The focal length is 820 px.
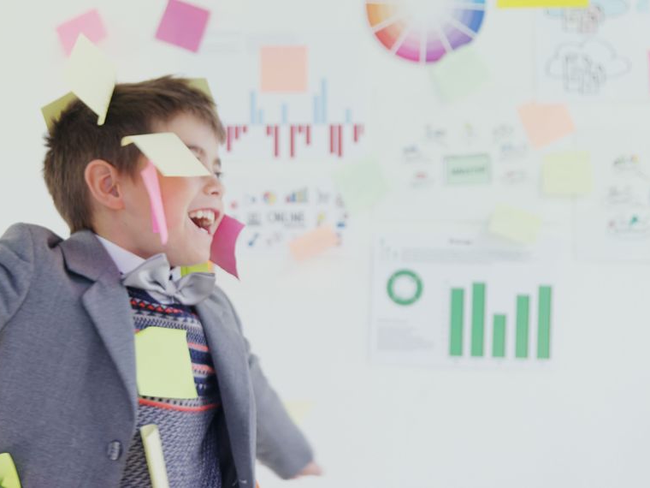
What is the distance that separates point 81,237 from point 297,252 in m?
0.63

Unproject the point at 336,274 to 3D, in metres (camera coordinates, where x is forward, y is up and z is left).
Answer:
(1.51, -0.06, -0.02)

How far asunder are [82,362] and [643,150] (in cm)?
107

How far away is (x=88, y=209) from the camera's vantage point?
39.8 inches

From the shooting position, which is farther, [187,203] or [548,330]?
[548,330]

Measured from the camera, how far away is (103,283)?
90 cm

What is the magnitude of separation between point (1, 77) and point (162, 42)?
33 centimetres

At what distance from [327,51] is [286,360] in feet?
1.88

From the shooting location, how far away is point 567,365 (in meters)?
1.48

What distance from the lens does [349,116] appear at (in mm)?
1509

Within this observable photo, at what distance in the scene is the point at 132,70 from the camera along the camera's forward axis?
5.06 ft

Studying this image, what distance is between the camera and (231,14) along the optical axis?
1531 mm

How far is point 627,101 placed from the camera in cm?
148

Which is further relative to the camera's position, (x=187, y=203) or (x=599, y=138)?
(x=599, y=138)

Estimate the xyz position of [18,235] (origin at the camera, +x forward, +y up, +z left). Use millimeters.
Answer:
(866, 10, 326)

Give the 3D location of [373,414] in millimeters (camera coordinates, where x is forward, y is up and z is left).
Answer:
(1499, -310, -88)

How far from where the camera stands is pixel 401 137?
4.95 feet

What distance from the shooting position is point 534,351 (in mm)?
1480

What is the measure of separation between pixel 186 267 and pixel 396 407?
54 cm

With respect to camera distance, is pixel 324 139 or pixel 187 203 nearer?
pixel 187 203

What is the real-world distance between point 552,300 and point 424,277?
0.75 ft
